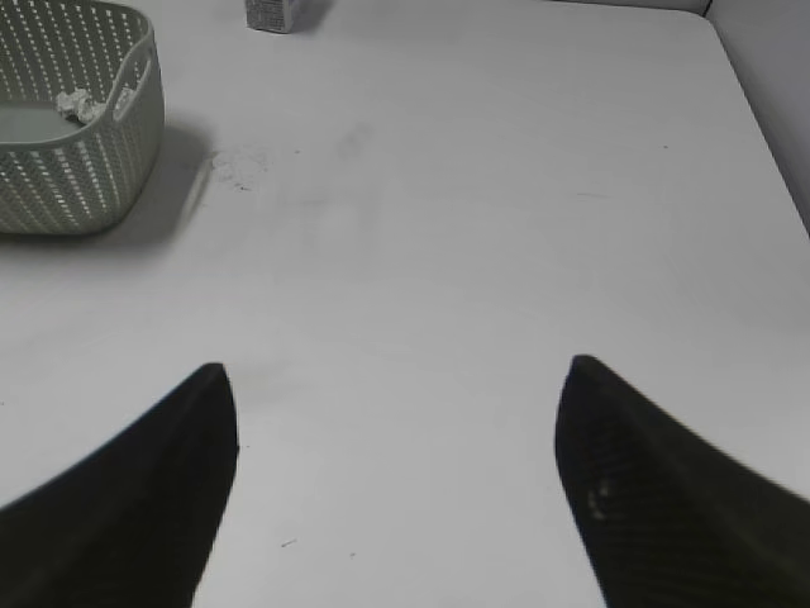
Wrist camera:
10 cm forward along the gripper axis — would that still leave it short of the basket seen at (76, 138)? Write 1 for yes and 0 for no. 1
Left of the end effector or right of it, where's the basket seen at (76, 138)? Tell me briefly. Going by the photo, left.
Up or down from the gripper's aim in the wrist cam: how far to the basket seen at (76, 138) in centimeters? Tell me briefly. Around 0.6 cm up, I think.
